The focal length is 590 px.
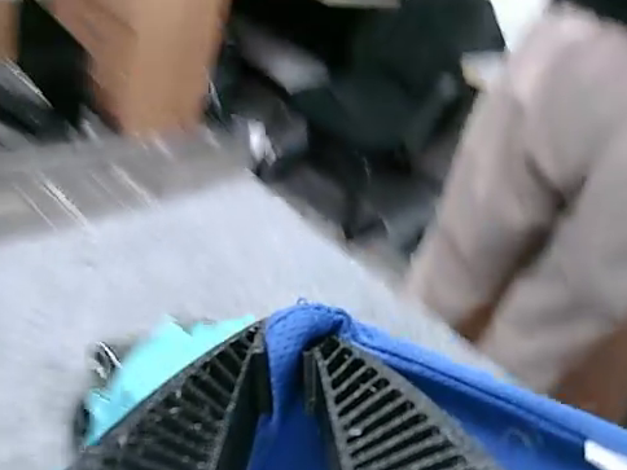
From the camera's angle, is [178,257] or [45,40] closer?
[178,257]

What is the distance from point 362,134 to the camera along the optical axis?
164.7 cm

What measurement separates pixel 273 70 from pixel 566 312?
5.844 feet

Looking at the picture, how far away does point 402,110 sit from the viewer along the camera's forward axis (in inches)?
71.00

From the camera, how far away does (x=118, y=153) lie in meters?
1.921

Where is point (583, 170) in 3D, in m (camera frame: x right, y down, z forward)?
(0.337, -0.081, 0.739)

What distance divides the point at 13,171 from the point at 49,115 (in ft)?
1.010

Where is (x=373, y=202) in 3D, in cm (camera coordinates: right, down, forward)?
(20.6, -11.1, 200.7)

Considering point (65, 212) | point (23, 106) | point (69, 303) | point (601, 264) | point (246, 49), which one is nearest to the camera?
point (69, 303)

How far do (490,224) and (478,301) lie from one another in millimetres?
147

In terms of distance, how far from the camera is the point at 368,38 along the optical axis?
77.07 inches

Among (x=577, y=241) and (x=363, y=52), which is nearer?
(x=577, y=241)

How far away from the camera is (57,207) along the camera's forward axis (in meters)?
1.618

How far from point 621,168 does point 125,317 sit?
574 millimetres

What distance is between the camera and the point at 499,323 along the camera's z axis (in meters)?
0.922

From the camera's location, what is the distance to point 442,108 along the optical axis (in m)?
1.679

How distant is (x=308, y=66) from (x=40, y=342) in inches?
78.24

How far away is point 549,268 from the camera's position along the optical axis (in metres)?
0.829

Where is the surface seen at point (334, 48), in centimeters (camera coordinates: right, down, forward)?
(8.1, -71.1, 224.5)

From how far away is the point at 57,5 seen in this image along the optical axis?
2066mm

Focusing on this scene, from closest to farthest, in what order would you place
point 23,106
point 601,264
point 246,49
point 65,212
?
point 601,264 → point 65,212 → point 23,106 → point 246,49

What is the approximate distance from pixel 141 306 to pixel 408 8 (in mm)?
1590

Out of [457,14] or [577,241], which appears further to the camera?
[457,14]
